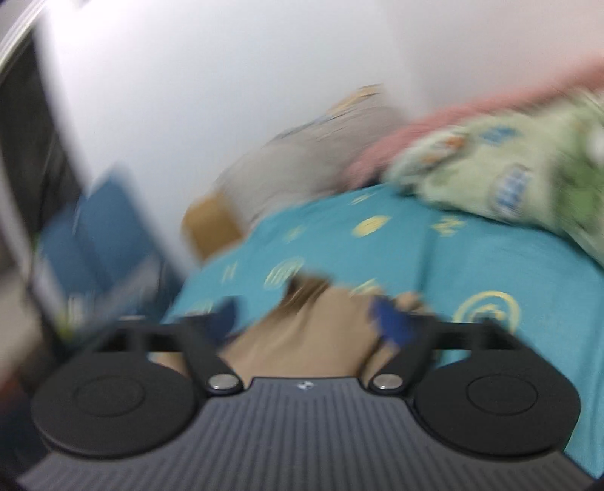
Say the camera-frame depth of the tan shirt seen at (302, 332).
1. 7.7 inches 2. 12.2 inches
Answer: 2
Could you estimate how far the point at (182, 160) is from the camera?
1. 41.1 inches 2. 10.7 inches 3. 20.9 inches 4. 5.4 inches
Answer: 1
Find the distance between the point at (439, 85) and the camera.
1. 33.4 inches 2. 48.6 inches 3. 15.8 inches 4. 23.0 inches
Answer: 1
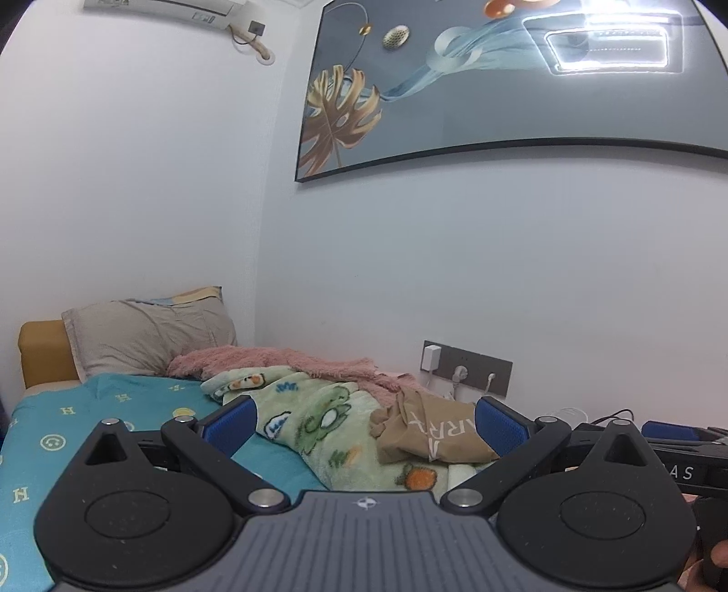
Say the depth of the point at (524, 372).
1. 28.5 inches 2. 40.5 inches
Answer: 1
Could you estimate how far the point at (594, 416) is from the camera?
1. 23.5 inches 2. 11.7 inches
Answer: 1
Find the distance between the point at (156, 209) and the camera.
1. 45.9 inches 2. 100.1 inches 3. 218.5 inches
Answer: 1
